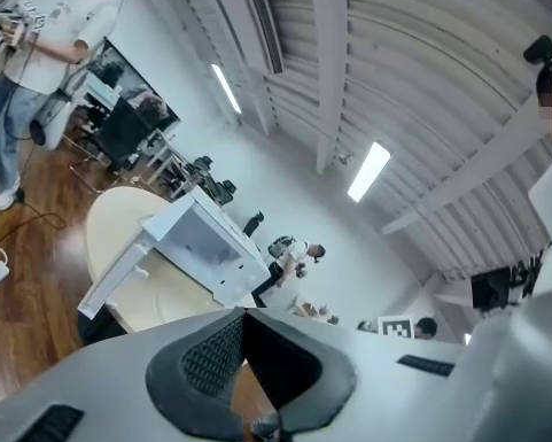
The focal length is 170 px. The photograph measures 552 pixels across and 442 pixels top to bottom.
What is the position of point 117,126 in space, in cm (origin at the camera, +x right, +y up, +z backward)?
(-149.2, 95.4, -114.0)

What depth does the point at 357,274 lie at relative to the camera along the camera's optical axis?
121.19 inches

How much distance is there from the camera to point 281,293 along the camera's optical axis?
318.4 centimetres

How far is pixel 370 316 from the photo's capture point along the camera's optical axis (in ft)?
9.410

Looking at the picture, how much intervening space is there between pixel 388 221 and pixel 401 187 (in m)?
0.965

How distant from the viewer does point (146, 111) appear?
4.167 ft

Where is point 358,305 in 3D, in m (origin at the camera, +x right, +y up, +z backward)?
(1.559, -1.532, -2.947)

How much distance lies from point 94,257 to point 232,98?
389.9cm

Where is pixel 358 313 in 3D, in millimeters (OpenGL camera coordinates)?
(1567, -1677, -2910)

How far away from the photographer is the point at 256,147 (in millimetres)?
4041

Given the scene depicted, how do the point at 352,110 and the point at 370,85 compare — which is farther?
the point at 352,110

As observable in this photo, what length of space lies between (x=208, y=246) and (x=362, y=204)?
326.9 cm

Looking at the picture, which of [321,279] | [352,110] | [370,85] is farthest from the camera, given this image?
[321,279]

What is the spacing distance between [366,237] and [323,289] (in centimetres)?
127.5

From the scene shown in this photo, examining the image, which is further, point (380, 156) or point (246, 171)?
point (246, 171)

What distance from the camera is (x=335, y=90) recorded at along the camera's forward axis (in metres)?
1.816

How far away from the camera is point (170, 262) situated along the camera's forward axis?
57.3 cm

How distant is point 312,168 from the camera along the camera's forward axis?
144.20 inches

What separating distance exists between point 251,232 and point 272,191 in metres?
1.058

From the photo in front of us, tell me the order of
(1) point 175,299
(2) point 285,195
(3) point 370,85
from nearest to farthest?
(1) point 175,299 < (3) point 370,85 < (2) point 285,195

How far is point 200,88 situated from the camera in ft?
11.295

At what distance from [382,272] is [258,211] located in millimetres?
2689

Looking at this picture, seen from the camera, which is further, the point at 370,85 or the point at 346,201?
the point at 346,201
